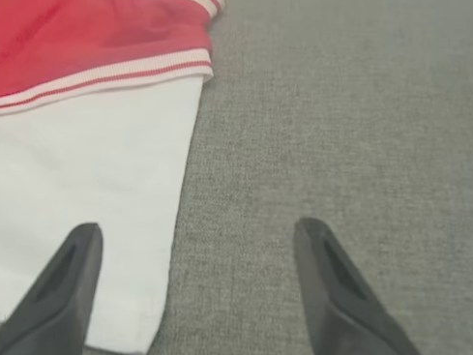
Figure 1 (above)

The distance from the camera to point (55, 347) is 8 cm.
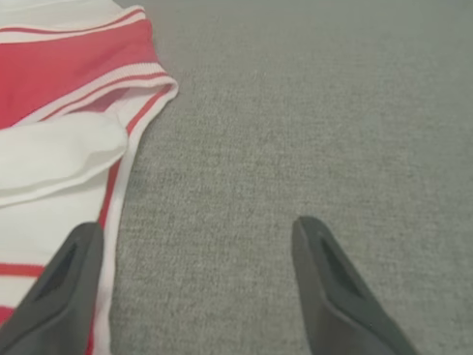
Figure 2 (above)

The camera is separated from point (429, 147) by 18 cm.
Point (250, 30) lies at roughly 26 cm from the camera.
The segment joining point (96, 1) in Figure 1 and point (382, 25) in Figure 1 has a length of 15 cm.
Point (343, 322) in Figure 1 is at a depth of 8 cm.
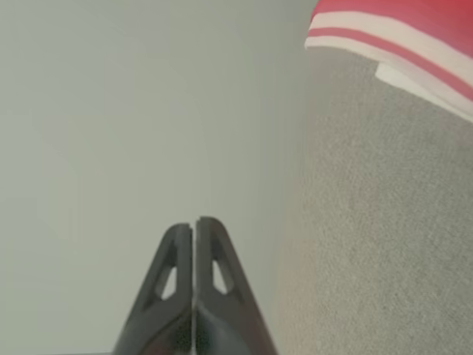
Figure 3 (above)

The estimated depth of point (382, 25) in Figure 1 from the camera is 24 cm.
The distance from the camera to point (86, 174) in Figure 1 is 18 cm.
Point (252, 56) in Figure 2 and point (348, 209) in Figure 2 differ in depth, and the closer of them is point (348, 209) in Figure 2.
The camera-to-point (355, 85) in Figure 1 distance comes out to 21 cm.
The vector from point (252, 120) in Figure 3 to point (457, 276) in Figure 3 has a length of 61 cm.
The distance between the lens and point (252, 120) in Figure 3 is 81 cm.
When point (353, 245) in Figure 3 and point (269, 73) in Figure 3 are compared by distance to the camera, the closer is point (353, 245) in Figure 3.
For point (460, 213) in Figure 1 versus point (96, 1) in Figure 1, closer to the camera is point (460, 213) in Figure 1.
